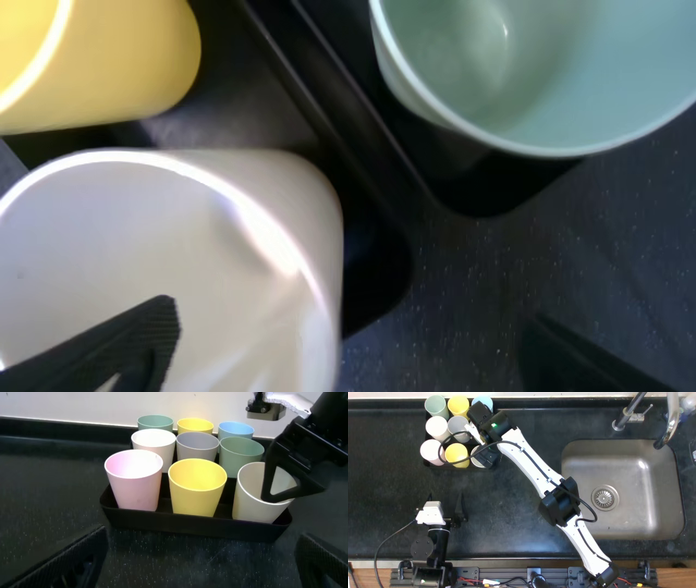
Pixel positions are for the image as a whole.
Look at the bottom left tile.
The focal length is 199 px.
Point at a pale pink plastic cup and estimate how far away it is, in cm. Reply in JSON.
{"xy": [134, 480], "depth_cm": 24.1}
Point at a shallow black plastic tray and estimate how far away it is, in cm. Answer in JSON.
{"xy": [183, 524], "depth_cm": 27.2}
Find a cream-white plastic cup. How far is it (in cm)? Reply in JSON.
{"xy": [252, 502], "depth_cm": 25.3}
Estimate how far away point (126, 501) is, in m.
0.27
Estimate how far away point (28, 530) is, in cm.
26.5
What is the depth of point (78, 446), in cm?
46.7
